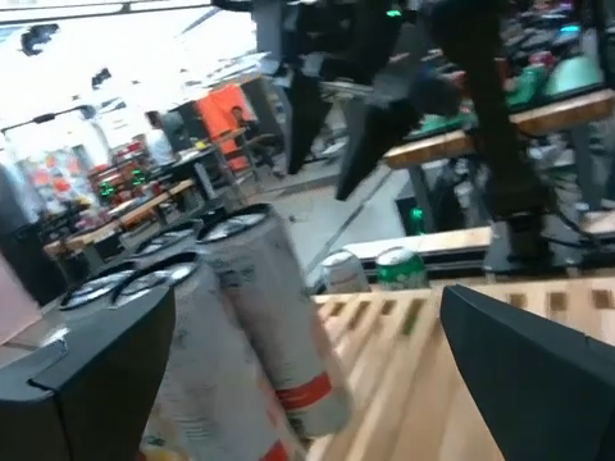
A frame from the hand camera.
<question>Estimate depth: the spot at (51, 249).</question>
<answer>132.6 inches</answer>
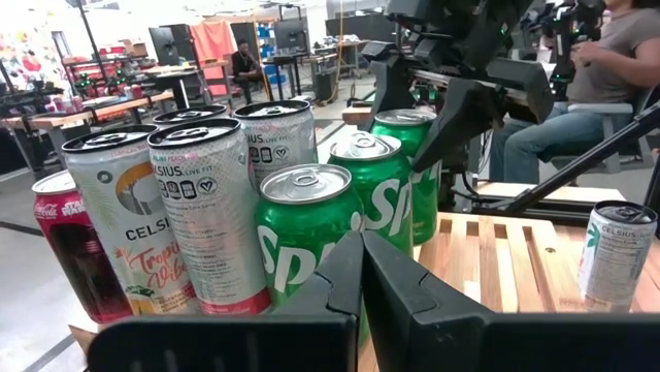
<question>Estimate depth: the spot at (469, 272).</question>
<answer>11.7 inches</answer>
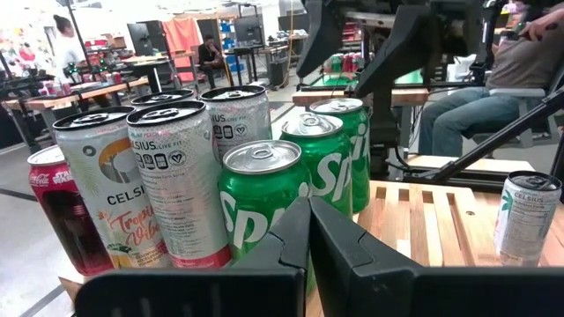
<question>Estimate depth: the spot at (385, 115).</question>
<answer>24.6 inches</answer>
